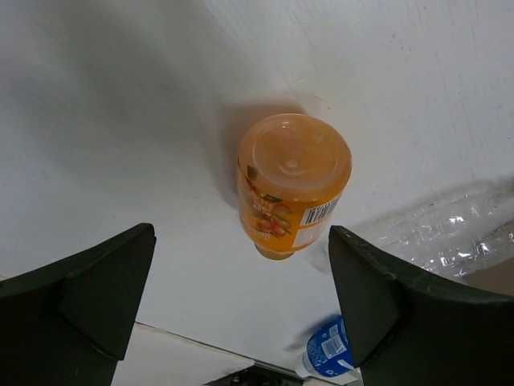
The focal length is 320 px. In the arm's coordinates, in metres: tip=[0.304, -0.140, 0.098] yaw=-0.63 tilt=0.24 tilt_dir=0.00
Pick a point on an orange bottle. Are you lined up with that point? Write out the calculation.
Orange bottle: at (293, 157)
Where the gripper would land: (219, 136)
Error right in the image ≈ 0.035 m
Error up in the image ≈ 0.015 m, after correcting for the viewing angle (in raw pixels, the point is below the landing spot)
Image right, in the arm's axes = (cos(yaw), sin(yaw)) = (cos(-0.63), sin(-0.63)) = (0.808, -0.589)
Image up, in the arm's axes = (-sin(yaw), cos(yaw)) = (0.589, 0.808)
Move = error right × image right + error up × image up = 0.035 × (0.808, -0.589) + 0.015 × (0.589, 0.808) = (0.037, -0.008) m
New position = tip + move = (0.304, -0.140) + (0.037, -0.008) = (0.341, -0.148) m
Length of the move = √(0.037² + (-0.008)²) = 0.038 m
Lined up (within 0.02 m)? 0.038 ≥ 0.02, so no
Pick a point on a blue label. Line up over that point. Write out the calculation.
Blue label: at (329, 354)
Where the gripper would land: (219, 136)
Error right in the image ≈ 0.120 m
Error up in the image ≈ -0.331 m
Image right, in the arm's axes = (cos(yaw), sin(yaw)) = (cos(-0.63), sin(-0.63)) = (0.808, -0.589)
Image up, in the arm's axes = (-sin(yaw), cos(yaw)) = (0.589, 0.808)
Move = error right × image right + error up × image up = 0.120 × (0.808, -0.589) + (-0.331) × (0.589, 0.808) = (-0.098, -0.338) m
New position = tip + move = (0.304, -0.140) + (-0.098, -0.338) = (0.206, -0.478) m
Length of the move = √((-0.098)² + (-0.338)²) = 0.352 m
Lined up already (within 0.02 m)? 0.352 ≥ 0.02, so no
